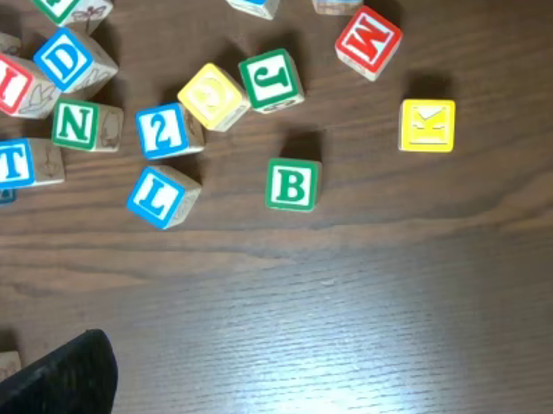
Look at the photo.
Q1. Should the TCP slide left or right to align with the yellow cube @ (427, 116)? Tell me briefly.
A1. Right.

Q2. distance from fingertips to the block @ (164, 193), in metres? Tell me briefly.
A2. Something like 0.217 m.

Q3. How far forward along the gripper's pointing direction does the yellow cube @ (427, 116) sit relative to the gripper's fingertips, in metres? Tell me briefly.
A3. 0.189 m more.

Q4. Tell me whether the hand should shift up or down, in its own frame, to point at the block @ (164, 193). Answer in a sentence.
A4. Go down.

